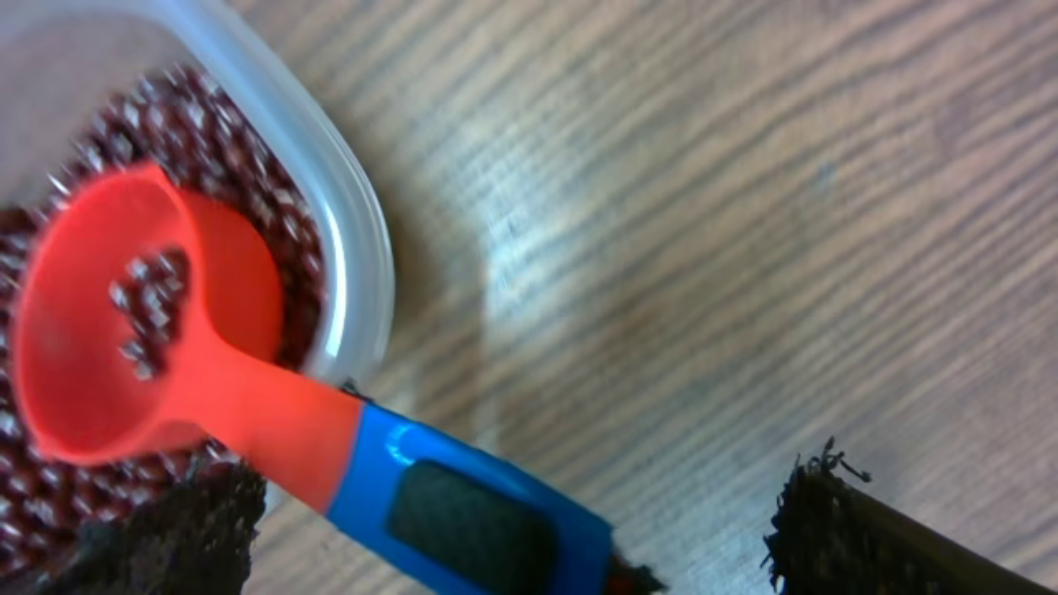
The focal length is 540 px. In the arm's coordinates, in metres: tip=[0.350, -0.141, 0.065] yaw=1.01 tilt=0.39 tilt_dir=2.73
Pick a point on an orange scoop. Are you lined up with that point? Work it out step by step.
Orange scoop: pixel (104, 415)
Spot straight below the gripper: (523, 492)
Offset right in the picture ≈ -0.108 m
Offset up in the picture ≈ 0.003 m
Picture right, in the arm's axes = (cos(yaw), sin(yaw)) = (cos(1.01), sin(1.01)) = (0.532, 0.847)
Picture up, in the arm's axes = (-sin(yaw), cos(yaw)) = (-0.847, 0.532)
Move = offset right * picture right + offset up * picture up = -0.108 * (0.532, 0.847) + 0.003 * (-0.847, 0.532) = (-0.060, -0.090) m
Target = tip + move = (0.350, -0.141) + (-0.060, -0.090) = (0.290, -0.231) m
Length of the move = sqrt((-0.060)^2 + (-0.090)^2) = 0.108 m
Lined up (within 0.02 m)? 0.108 >= 0.02, so no
